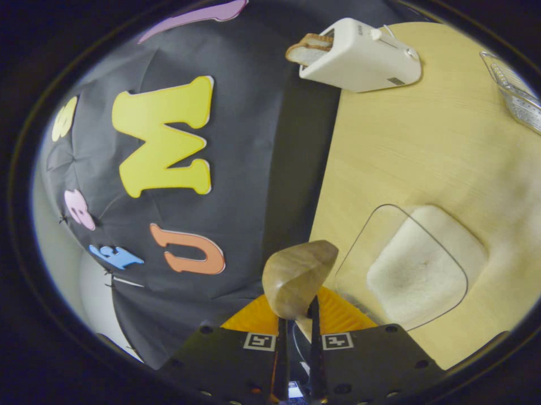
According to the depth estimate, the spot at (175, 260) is 683 mm from the camera.
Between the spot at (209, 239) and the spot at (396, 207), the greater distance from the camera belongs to the spot at (209, 239).
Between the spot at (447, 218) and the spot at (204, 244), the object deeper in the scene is the spot at (204, 244).
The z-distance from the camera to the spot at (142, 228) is 563 mm.
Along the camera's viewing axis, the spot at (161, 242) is 615 mm out.
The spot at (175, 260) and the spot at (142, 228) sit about 222 mm from each other.
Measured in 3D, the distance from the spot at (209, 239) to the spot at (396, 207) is 598 mm.
